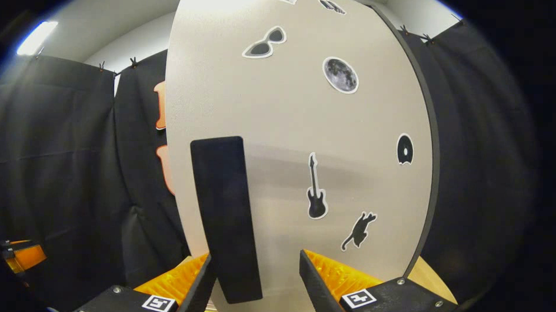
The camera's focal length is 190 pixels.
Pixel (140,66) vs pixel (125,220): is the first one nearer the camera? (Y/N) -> N
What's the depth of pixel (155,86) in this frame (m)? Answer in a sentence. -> The camera sees pixel (155,86) at a depth of 0.55 m.
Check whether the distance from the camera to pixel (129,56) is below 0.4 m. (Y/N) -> N
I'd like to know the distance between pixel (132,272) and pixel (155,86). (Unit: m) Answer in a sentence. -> The vector from pixel (132,272) to pixel (155,86) has a length of 0.74 m.
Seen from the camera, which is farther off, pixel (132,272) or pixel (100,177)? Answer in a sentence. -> Of the pair pixel (132,272) and pixel (100,177), the one farther out is pixel (100,177).
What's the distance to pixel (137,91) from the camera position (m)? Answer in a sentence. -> Pixel (137,91) is at a depth of 0.56 m.
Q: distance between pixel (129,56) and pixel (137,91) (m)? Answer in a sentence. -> The segment joining pixel (129,56) and pixel (137,91) has a length of 0.35 m.
